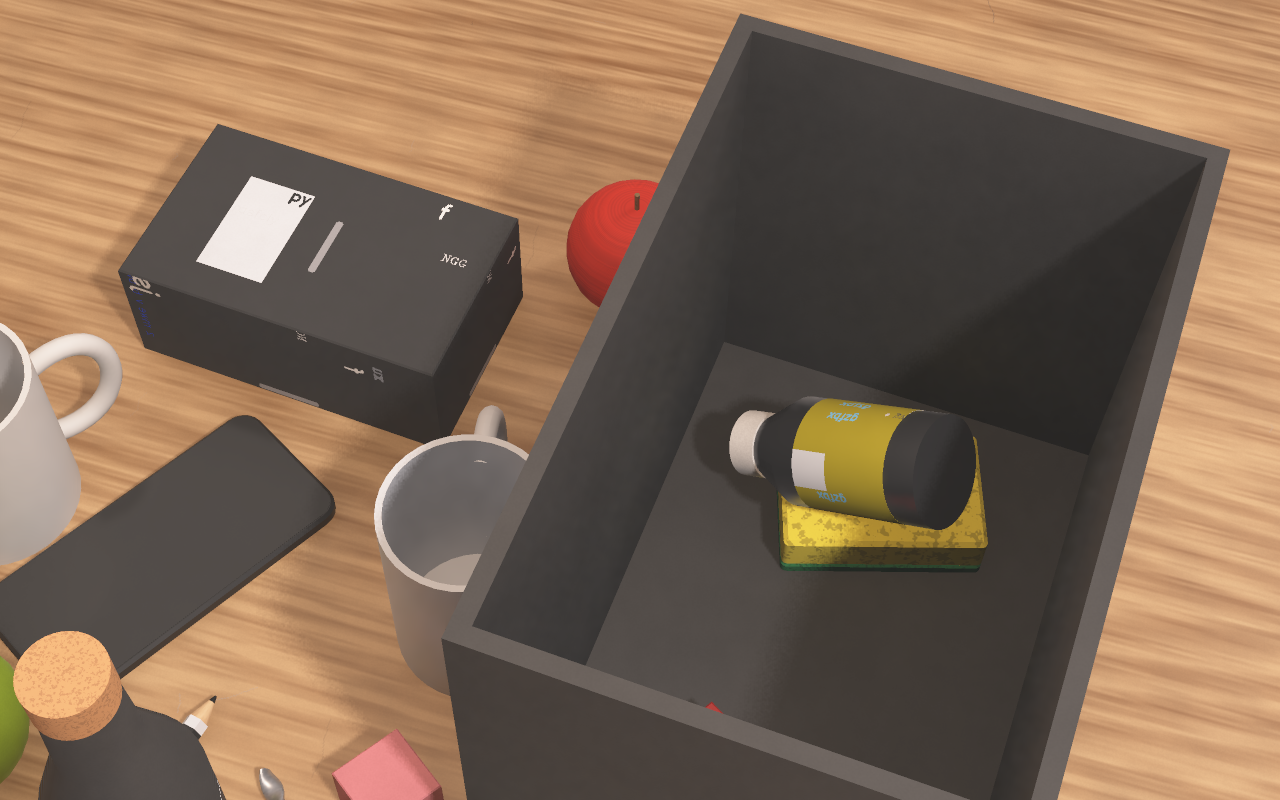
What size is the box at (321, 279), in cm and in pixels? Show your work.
True size ≈ 17.5 cm
Opposite edges: (151, 221), (499, 341)
Apparent size = √((499 - 151)² + (341 - 221)²) = 368 px
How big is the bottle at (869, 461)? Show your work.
True size ≈ 11.2 cm
Opposite edges: (730, 441), (974, 476)
Apparent size = √((974 - 730)² + (476 - 441)²) = 246 px
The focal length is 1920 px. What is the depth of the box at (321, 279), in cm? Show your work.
Distance from the camera = focal length × true size / apparent size = 1920 × 17.5 / 368 = 91.3 cm
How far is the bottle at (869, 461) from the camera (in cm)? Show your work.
Distance from the camera = focal length × true size / apparent size = 1920 × 11.2 / 246 = 87.4 cm
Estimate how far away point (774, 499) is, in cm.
90.2
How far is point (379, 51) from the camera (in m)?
1.060
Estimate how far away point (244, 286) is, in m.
0.890
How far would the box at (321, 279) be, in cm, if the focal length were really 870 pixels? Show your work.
Distance from the camera = focal length × true size / apparent size = 870 × 17.5 / 368 = 41.4 cm
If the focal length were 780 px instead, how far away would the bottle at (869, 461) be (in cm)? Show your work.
Distance from the camera = focal length × true size / apparent size = 780 × 11.2 / 246 = 35.5 cm
